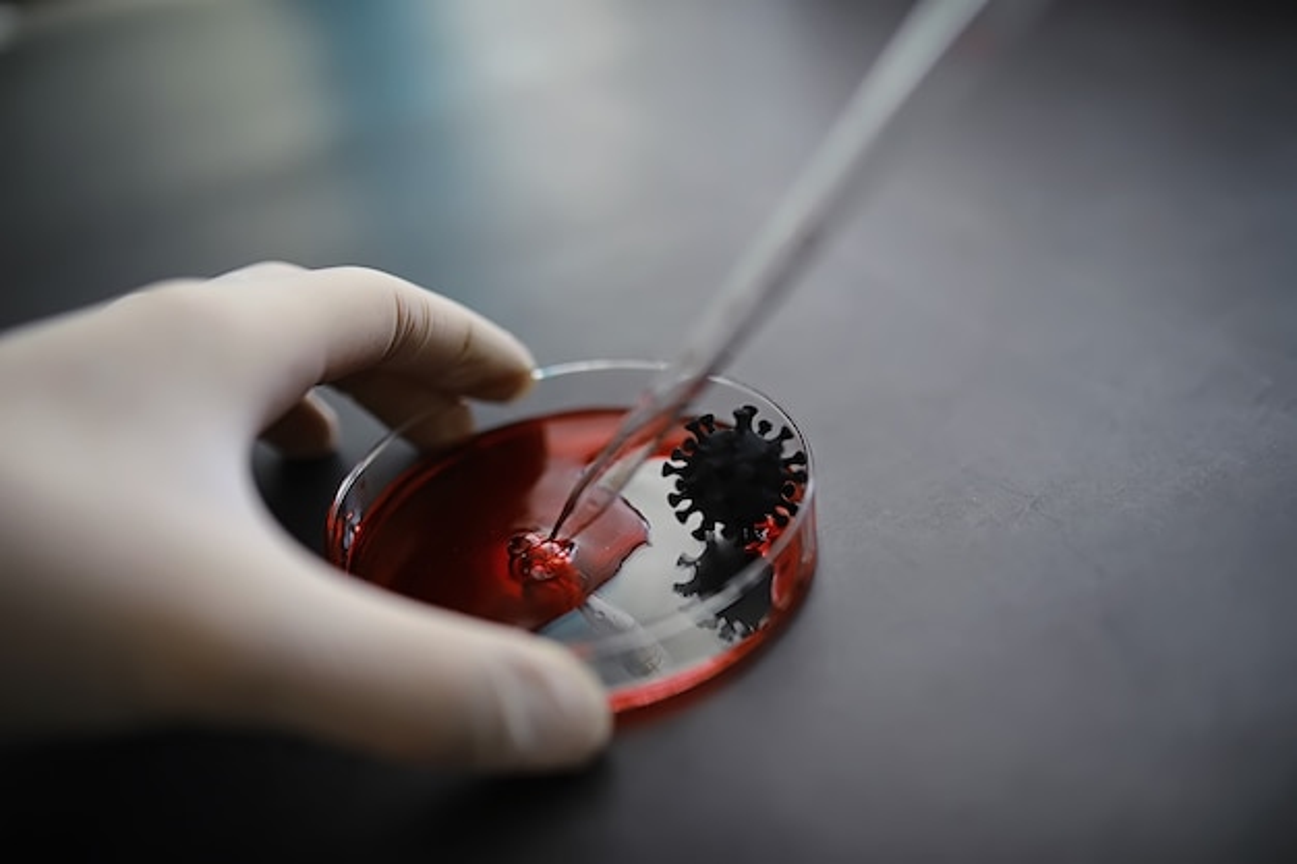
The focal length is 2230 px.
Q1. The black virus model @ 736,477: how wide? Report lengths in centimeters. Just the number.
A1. 2.7

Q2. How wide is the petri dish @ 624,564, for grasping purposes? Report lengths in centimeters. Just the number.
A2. 9.4

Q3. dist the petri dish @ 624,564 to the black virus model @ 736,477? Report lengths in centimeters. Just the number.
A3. 2.9

